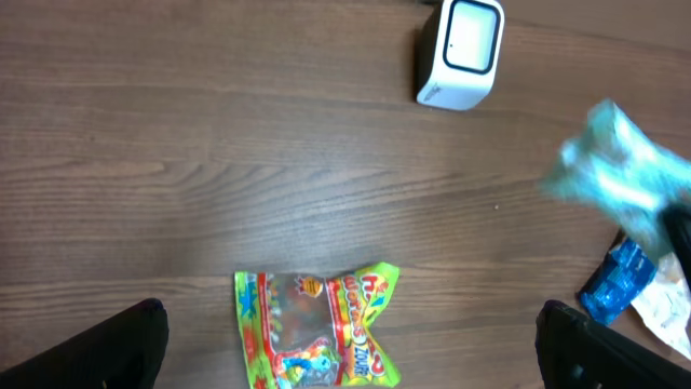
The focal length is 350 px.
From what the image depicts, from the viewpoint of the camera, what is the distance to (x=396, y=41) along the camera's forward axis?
49.2cm

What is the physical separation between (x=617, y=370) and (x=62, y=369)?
10.0cm

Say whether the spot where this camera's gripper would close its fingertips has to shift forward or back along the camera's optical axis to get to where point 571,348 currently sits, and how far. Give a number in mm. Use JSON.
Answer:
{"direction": "back", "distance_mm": 19}

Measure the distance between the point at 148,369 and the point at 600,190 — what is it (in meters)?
0.32

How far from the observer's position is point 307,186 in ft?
1.38

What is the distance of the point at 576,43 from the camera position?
1.949 feet

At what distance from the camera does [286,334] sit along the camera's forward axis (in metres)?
0.35

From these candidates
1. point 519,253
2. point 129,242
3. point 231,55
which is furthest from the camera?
point 519,253

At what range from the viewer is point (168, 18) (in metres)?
0.41

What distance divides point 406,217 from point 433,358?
0.17 metres

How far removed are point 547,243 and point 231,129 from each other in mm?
463

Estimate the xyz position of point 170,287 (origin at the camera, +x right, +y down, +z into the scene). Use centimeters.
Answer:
(-18.5, 9.6, 36.2)

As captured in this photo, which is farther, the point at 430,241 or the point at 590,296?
the point at 590,296

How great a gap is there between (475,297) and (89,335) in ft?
1.51

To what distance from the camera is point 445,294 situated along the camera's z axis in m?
0.45

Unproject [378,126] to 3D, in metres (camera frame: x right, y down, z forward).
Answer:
(0.040, -0.090, 0.462)

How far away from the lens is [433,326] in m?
0.44

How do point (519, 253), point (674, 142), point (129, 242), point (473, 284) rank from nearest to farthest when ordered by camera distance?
point (129, 242) → point (473, 284) → point (519, 253) → point (674, 142)

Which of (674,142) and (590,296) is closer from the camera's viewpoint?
(590,296)

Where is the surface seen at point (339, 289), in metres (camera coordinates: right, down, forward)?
(-0.009, 0.100, 0.376)

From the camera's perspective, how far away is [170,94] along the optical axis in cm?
39.5

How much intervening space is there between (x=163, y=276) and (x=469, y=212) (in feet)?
1.25

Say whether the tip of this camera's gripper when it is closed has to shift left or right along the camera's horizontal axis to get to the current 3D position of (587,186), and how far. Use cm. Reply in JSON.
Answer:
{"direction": "right", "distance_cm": 19.7}

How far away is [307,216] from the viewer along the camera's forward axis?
0.41 meters

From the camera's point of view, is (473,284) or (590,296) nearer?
(473,284)

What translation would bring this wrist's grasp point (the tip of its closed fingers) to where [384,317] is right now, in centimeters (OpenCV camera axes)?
(4.5, 11.2, 32.5)

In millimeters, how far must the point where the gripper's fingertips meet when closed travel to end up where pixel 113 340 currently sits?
53
